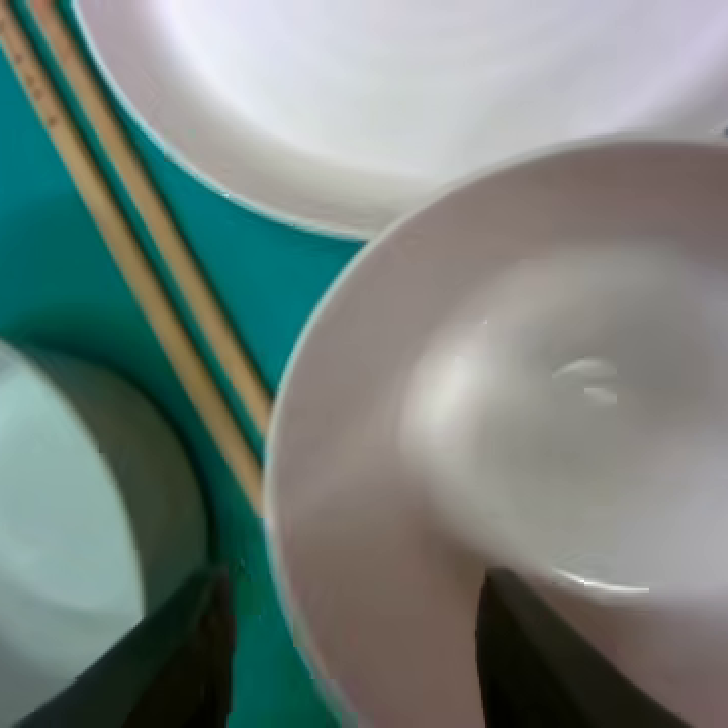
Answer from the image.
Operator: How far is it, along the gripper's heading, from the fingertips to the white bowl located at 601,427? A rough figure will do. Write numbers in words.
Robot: Fifty millimetres
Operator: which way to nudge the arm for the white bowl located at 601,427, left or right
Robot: Right
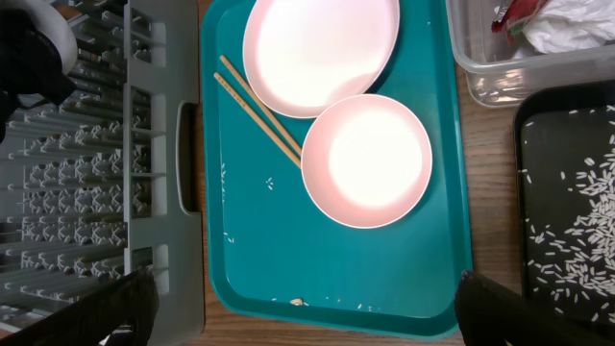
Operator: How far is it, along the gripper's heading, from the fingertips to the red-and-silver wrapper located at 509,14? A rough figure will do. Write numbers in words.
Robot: One hundred sixty-seven millimetres
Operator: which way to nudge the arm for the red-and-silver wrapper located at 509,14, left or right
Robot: Right
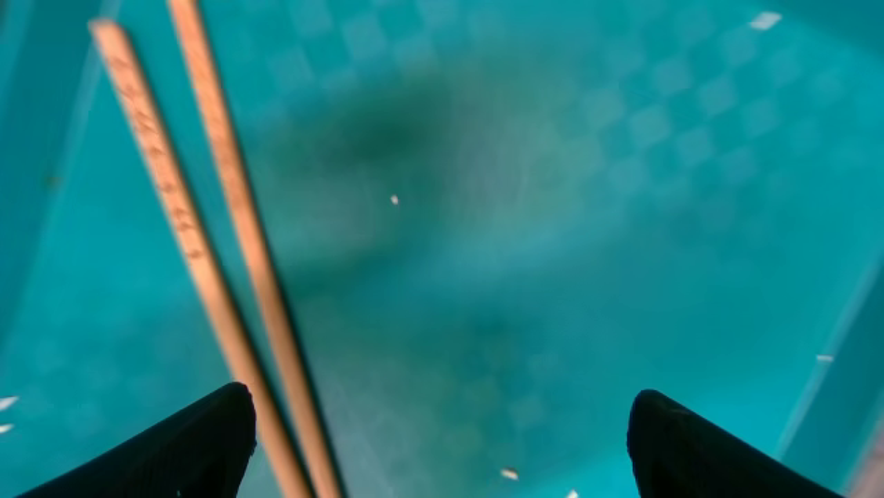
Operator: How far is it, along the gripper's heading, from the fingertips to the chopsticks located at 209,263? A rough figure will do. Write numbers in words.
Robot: Fifty-six millimetres
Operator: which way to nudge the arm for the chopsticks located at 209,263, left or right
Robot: Left
